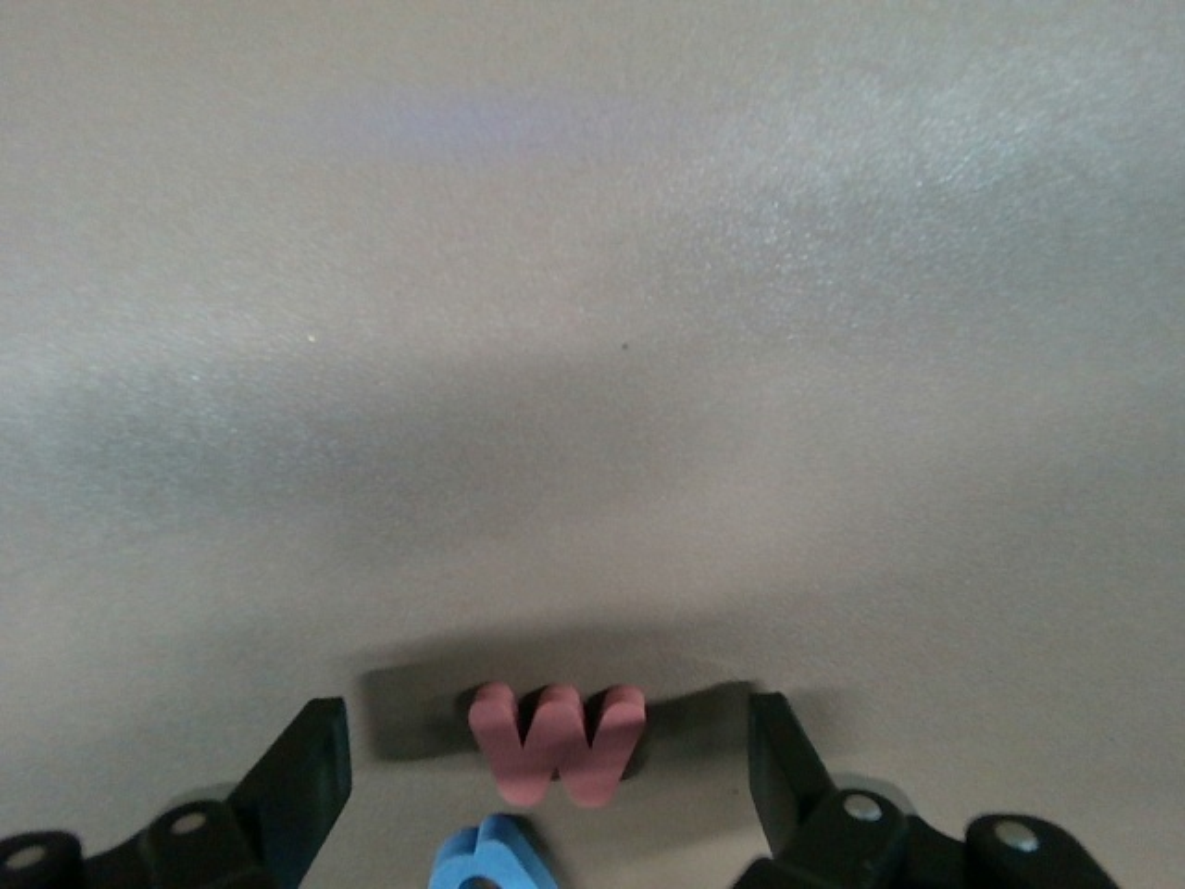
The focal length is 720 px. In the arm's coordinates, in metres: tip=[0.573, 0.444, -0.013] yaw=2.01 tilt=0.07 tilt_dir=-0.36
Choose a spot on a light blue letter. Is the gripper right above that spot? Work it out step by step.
Light blue letter: pixel (497, 856)
Spot straight below the gripper: (549, 708)
Offset right in the image ~ -0.010 m
Offset up in the image ~ -0.026 m
Image right, in the arm's axes = (cos(yaw), sin(yaw)) = (cos(2.01), sin(2.01)) = (-0.425, 0.905)
Image up, in the arm's axes = (-sin(yaw), cos(yaw)) = (-0.905, -0.425)
Move = offset right * image right + offset up * image up = -0.010 * (-0.425, 0.905) + (-0.026) * (-0.905, -0.425) = (0.028, 0.002) m
New position = tip + move = (0.573, 0.444) + (0.028, 0.002) = (0.601, 0.446) m
Distance to move = sqrt(0.028**2 + 0.002**2) = 0.028 m
Lined up (within 0.02 m)? 0.028 >= 0.02, so no
